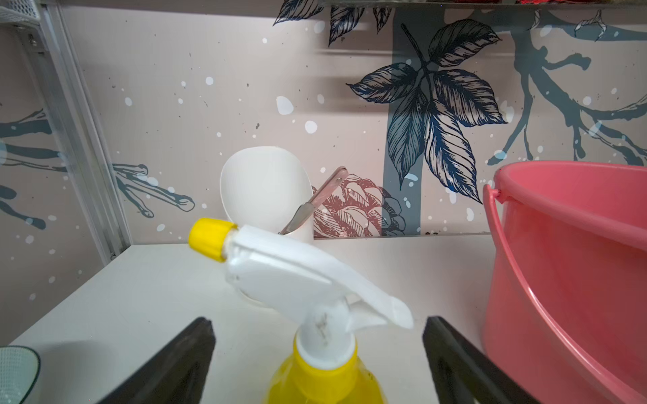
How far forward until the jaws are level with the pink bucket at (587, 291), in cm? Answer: approx. 3.7 cm
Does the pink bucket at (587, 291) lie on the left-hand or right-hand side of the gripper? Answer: right
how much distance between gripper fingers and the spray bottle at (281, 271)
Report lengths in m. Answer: approx. 0.030 m
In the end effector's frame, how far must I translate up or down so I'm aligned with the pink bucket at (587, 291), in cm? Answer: down by 2.2 cm
